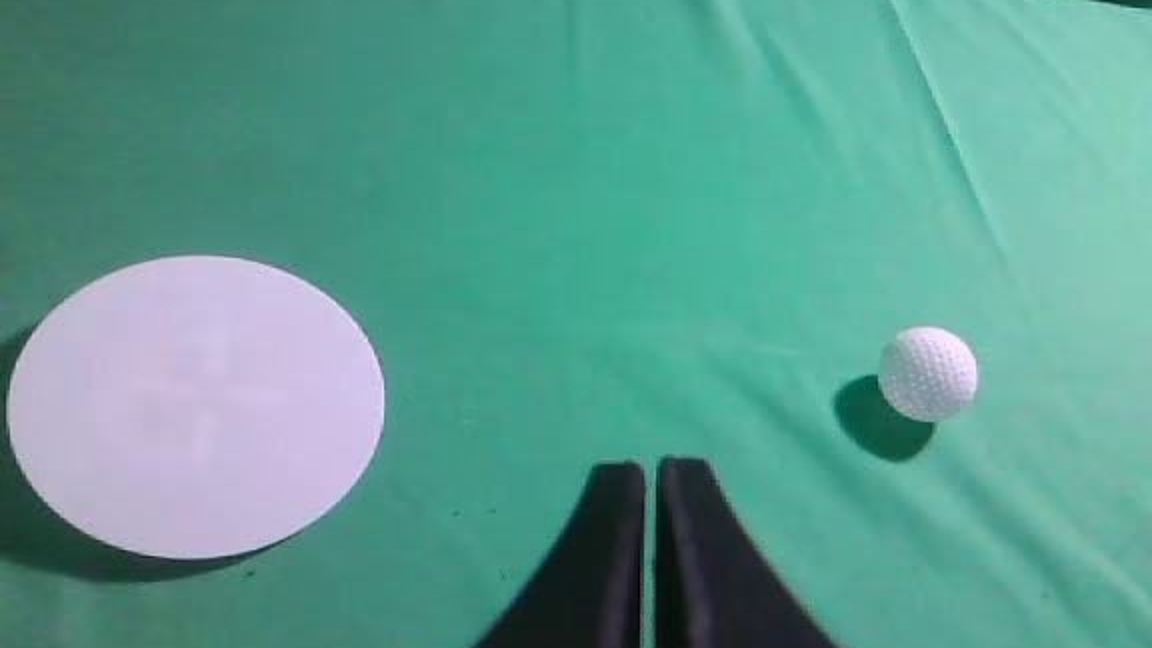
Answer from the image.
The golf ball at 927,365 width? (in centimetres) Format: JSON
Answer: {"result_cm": 3.8}
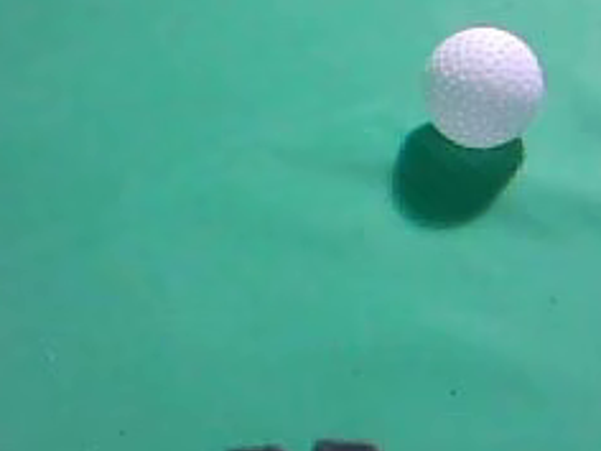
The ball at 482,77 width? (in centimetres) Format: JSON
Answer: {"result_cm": 3.8}
